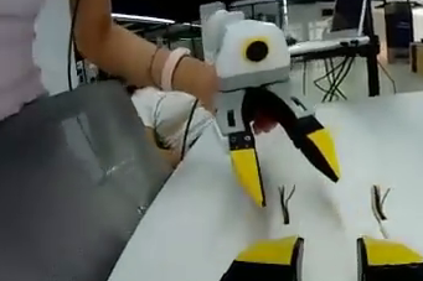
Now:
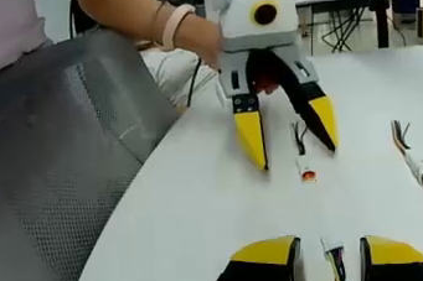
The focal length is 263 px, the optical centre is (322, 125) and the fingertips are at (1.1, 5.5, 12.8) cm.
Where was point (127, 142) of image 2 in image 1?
[127, 193]
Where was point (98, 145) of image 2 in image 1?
[100, 197]
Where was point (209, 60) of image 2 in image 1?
[205, 101]
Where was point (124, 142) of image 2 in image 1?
[125, 193]
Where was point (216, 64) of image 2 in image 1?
[212, 105]
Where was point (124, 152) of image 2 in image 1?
[125, 204]
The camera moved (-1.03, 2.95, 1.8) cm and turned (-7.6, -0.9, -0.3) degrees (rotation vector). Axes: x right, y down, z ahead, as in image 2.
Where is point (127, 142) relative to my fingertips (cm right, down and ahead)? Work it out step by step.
In image 1: (127, 193)
Lens distortion: too large to triangulate
Depth by eye: about 23.9 cm
Right of the camera: about -22.4 cm
Down from the camera: about 2.1 cm
Offset = (right, down, depth) - fingertips = (-22.4, 2.1, 23.9) - (1.1, 5.5, 12.8) = (-23.5, -3.4, 11.1) cm
Between the fingers? no
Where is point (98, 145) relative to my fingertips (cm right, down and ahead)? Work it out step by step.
In image 1: (100, 197)
Lens distortion: too large to triangulate
Depth by eye: about 19.8 cm
Right of the camera: about -23.3 cm
Down from the camera: about 2.1 cm
Offset = (right, down, depth) - fingertips = (-23.3, 2.1, 19.8) - (1.1, 5.5, 12.8) = (-24.4, -3.4, 7.0) cm
Between the fingers? no
